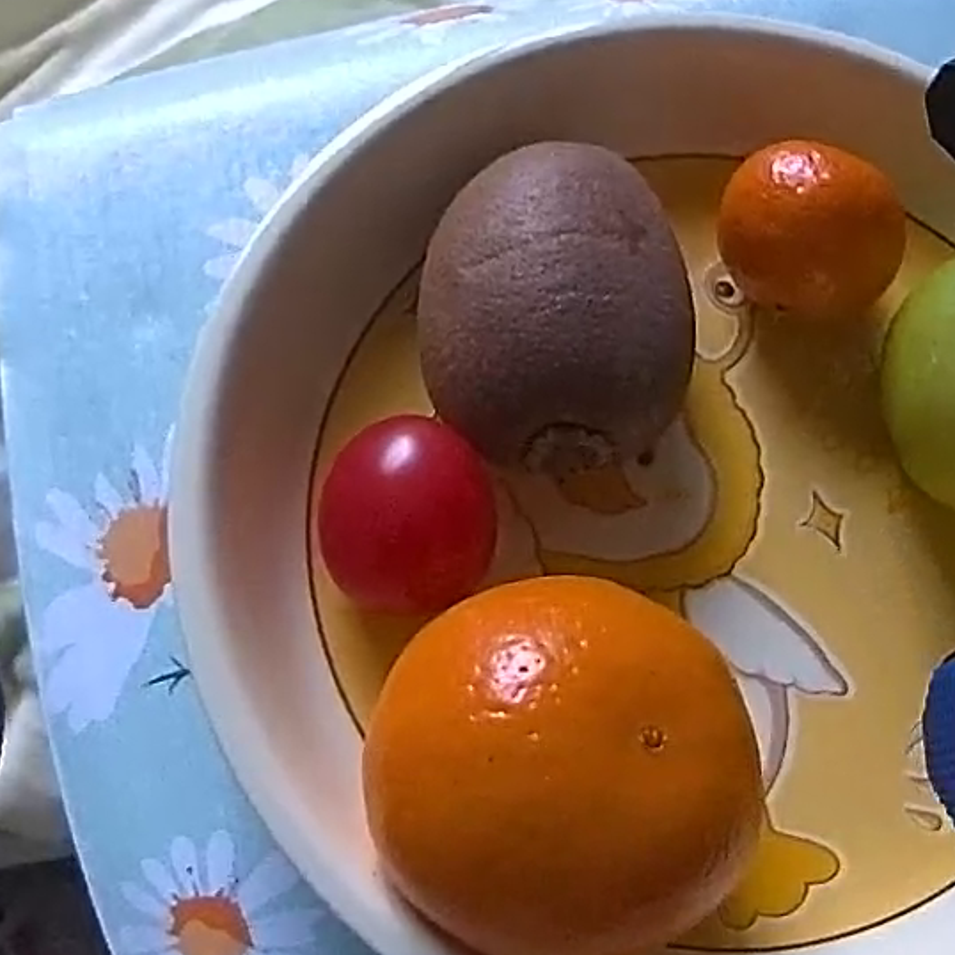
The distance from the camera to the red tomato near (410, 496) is 175 mm.
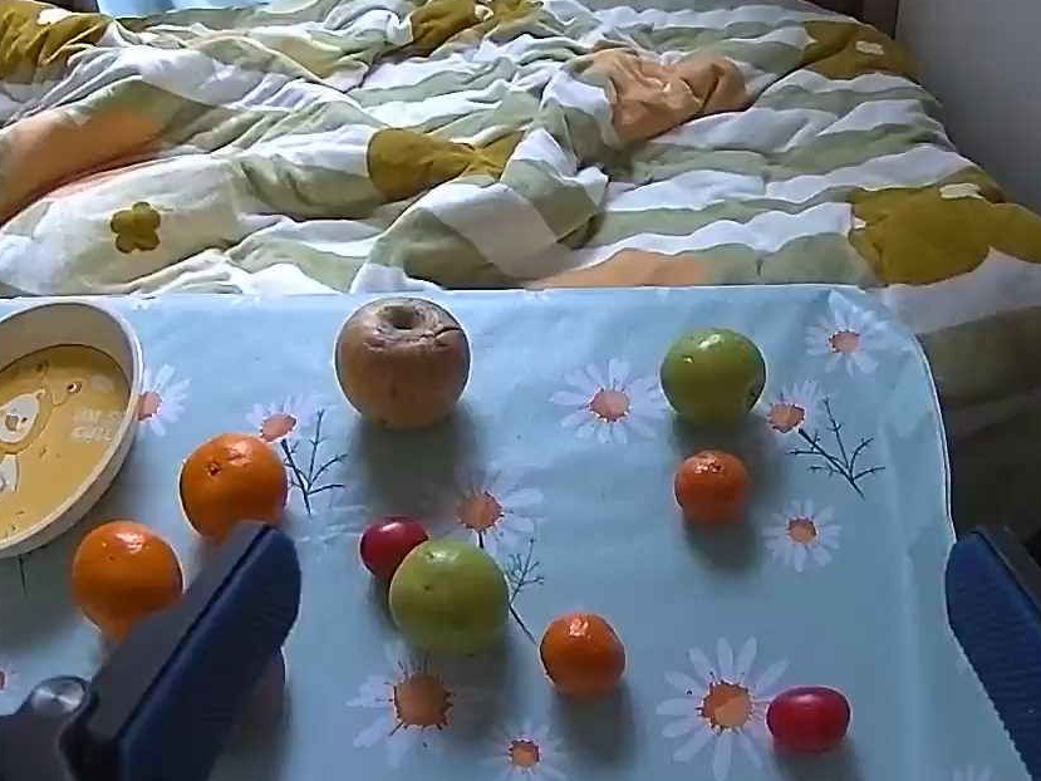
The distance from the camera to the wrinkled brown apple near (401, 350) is 375 mm.
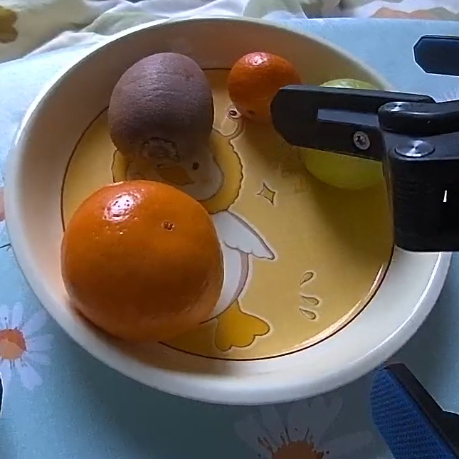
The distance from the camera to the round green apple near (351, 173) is 187 mm.
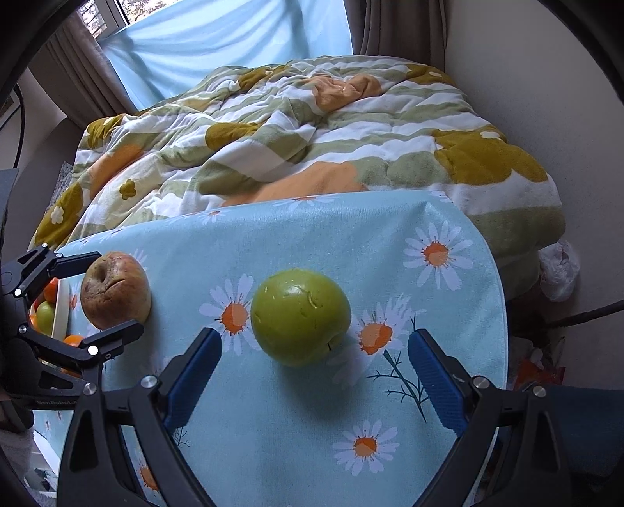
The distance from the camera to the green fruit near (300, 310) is 110 mm.
